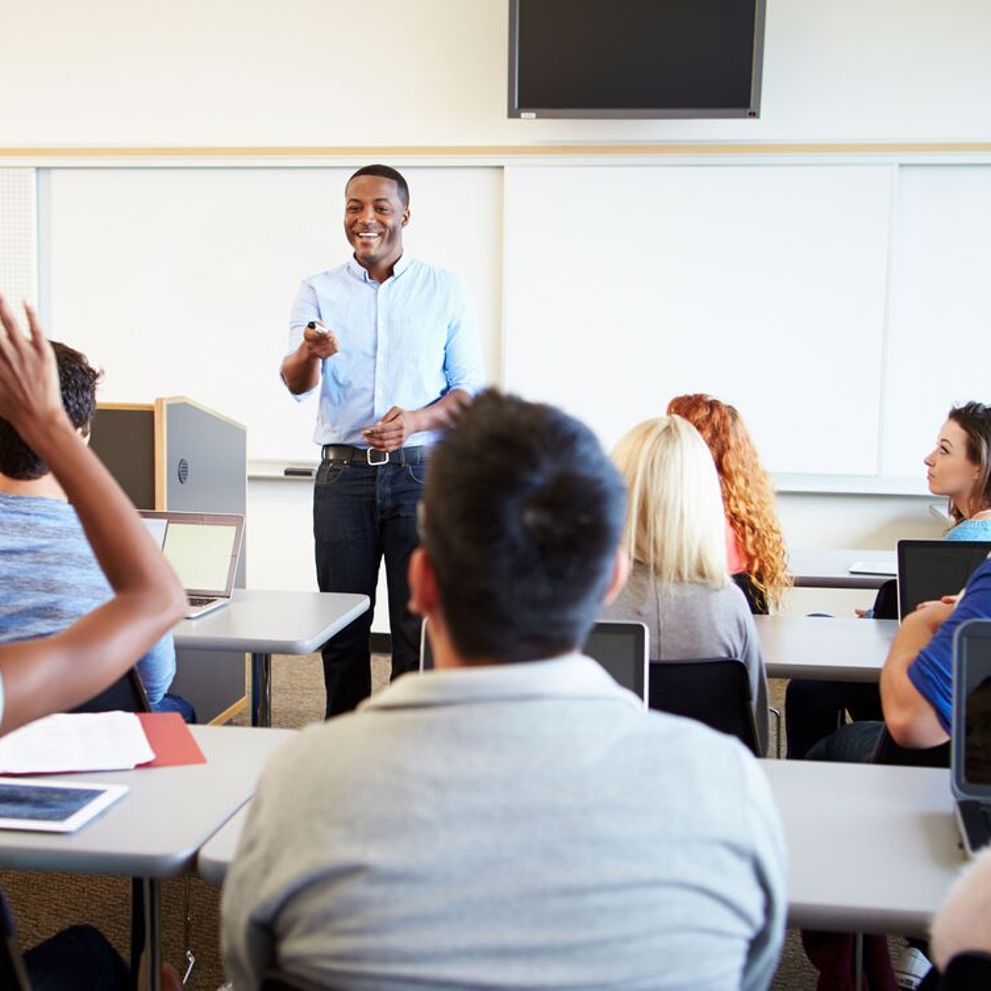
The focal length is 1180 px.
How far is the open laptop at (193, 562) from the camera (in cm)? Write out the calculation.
Edge pixels: (192, 513), (192, 619)
Real size: about 25.9 cm
Apparent size = 619 - 513 = 106 px
Distance from the camera = focal length * real size / apparent size = 1180 * 25.9 / 106 = 288.3 cm
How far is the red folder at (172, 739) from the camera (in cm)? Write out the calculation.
Edge pixels: (138, 714), (205, 761)
Real size: about 12.3 cm
Apparent size = sqrt((205 - 138)^2 + (761 - 714)^2) = 82 px
Distance from the camera = focal length * real size / apparent size = 1180 * 12.3 / 82 = 177.0 cm
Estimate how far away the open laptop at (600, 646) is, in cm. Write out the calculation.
Edge pixels: (422, 631), (650, 664)
Real size: about 34.2 cm
Apparent size = sqrt((650 - 422)^2 + (664 - 631)^2) = 230 px
Distance from the camera = focal length * real size / apparent size = 1180 * 34.2 / 230 = 175.5 cm
